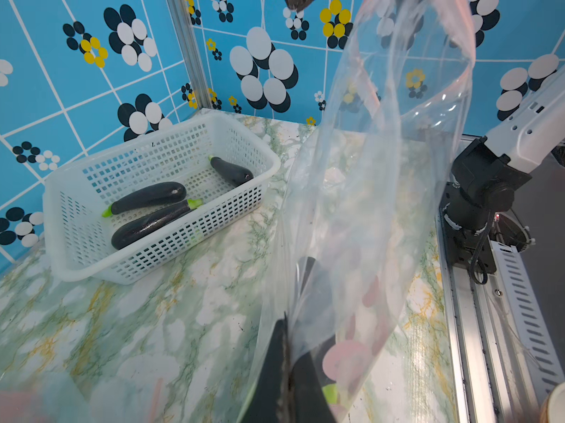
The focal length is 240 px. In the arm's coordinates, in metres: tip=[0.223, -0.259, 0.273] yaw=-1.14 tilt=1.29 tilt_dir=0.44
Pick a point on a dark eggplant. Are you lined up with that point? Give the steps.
Dark eggplant: pixel (236, 173)
Where the gripper would land, going straight down: (294, 421)
Offset right in the image ≈ -0.108 m
Offset up in the image ≈ 0.364 m
Image right, in the arm's axes = (cos(yaw), sin(yaw)) = (cos(-1.14), sin(-1.14)) = (0.418, -0.909)
Image up, in the arm's axes = (-sin(yaw), cos(yaw)) = (0.909, 0.418)
Move = offset right × image right + offset up × image up = -0.108 × (0.418, -0.909) + 0.364 × (0.909, 0.418) = (0.286, 0.250) m
Target = tip + move = (0.223, -0.259) + (0.286, 0.250) = (0.509, -0.009) m
Distance to move = √(0.286² + 0.250²) = 0.380 m
Lined up (within 0.02 m)? 0.380 ≥ 0.02, so no
